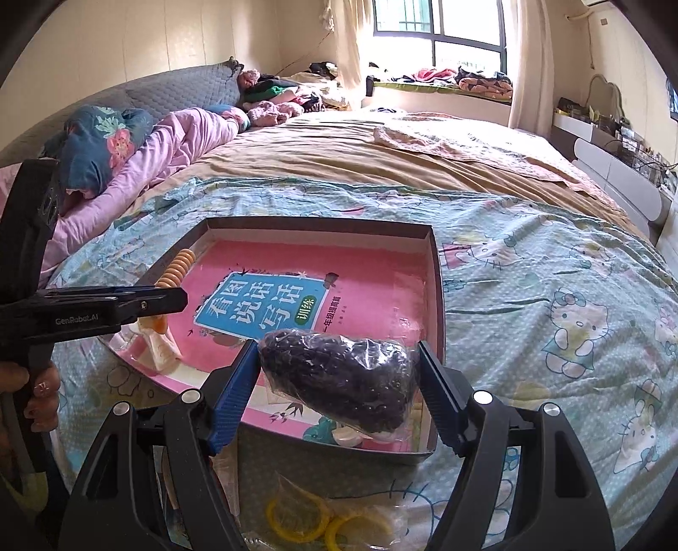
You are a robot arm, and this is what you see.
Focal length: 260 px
camera to the point at (398, 75) distance pls
In m, please. -> The depth is 2.194 metres.
camera to the point at (372, 67) distance pls
In m, please. -> The depth is 2.099 metres.
camera to the point at (299, 385) distance pls
In m, please. -> The depth is 0.098 metres.
camera to the point at (259, 468) distance pls
In m, please. -> The depth is 0.133 metres.
camera to the point at (243, 304) distance pls
In m, please. -> The depth is 0.244 metres.
camera to the point at (440, 171) distance pls
In m, please. -> The depth is 0.502 metres.
Can you tell if the point at (304, 501) is more than 0.07 metres away from the camera? Return a boolean. -> True
